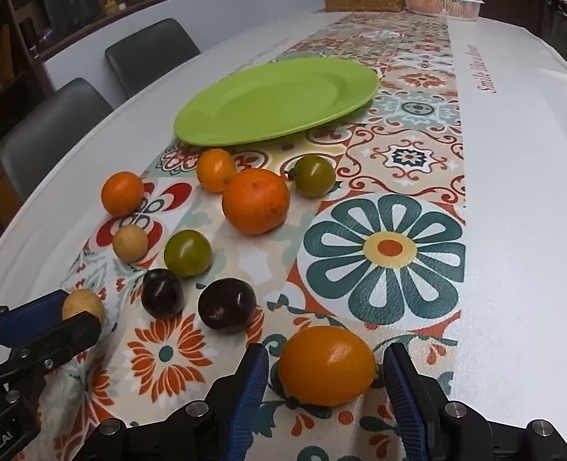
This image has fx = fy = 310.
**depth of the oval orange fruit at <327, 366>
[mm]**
103 millimeters

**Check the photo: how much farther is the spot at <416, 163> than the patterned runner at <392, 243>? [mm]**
42 millimeters

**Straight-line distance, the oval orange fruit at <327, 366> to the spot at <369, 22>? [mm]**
788 millimeters

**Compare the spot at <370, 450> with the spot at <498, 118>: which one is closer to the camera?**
The spot at <370, 450>

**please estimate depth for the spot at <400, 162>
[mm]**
207 millimeters

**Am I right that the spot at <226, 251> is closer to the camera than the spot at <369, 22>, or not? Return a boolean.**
True

